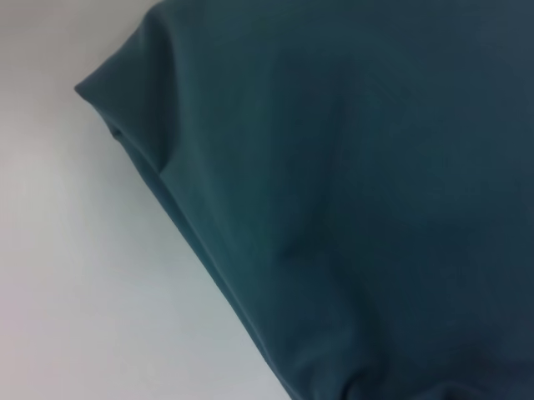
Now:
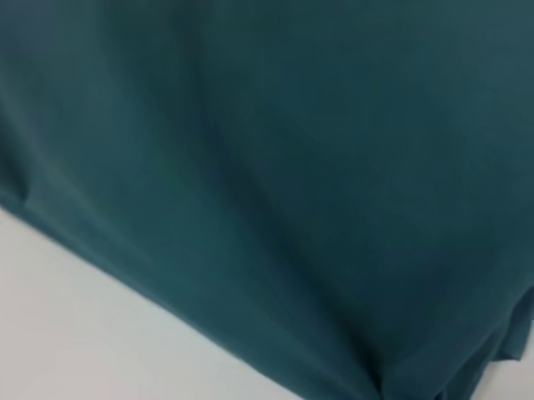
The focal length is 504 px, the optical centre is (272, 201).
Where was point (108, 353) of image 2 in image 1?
out of view
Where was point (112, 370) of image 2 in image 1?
out of view
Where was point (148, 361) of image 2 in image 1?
out of view
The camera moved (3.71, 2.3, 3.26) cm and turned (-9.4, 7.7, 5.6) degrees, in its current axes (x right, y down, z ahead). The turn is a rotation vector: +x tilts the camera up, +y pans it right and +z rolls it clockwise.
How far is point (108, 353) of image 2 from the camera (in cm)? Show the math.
In image 1: out of view, so can't triangulate
Depth by eye ≈ 22.7 cm
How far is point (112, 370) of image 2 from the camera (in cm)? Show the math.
In image 1: out of view, so can't triangulate
Depth by eye ≈ 22.7 cm
